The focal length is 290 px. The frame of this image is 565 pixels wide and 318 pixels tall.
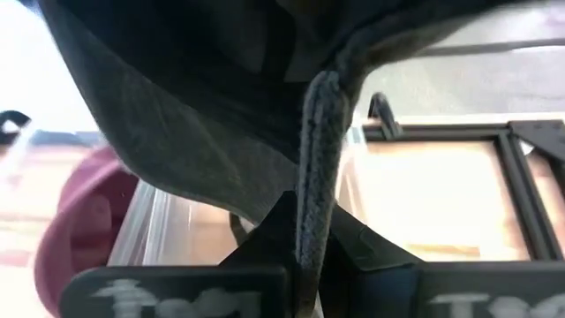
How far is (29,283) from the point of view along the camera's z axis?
0.41 meters

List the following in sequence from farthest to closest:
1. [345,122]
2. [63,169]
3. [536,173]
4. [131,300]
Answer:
1. [63,169]
2. [536,173]
3. [345,122]
4. [131,300]

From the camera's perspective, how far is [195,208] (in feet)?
1.39

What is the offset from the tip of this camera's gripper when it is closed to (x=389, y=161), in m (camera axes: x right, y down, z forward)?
(0.148, -0.017, 0.304)

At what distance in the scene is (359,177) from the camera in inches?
15.60

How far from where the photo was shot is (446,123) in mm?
427

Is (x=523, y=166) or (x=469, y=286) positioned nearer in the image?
(x=469, y=286)

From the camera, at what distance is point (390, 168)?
408mm

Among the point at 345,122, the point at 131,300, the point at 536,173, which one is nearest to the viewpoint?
the point at 131,300

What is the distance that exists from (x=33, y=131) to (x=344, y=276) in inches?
29.69

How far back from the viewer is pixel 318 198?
2.49 inches

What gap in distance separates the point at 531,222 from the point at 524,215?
1.0 cm

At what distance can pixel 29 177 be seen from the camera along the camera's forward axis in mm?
527

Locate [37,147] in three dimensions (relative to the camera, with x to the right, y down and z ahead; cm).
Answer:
(-48.6, -2.4, 56.5)

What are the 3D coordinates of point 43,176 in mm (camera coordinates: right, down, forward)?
(-438, 30, 522)

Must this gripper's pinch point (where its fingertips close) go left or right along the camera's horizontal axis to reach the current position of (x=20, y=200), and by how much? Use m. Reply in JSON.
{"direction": "left", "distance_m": 0.472}

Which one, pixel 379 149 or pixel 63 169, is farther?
pixel 63 169

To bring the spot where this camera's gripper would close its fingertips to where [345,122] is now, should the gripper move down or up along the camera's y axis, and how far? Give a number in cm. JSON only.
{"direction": "up", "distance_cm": 2.6}

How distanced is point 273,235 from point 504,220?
0.39 m

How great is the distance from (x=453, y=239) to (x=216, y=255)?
299mm

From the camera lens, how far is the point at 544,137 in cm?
38.3

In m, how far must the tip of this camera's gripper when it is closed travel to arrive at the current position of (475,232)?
0.33

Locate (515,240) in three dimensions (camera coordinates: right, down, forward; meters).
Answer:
(0.275, 0.095, 0.332)

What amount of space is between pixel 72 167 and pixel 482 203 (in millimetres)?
661

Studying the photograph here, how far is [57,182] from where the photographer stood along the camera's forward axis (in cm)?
50.8

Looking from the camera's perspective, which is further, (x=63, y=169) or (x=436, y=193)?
(x=63, y=169)
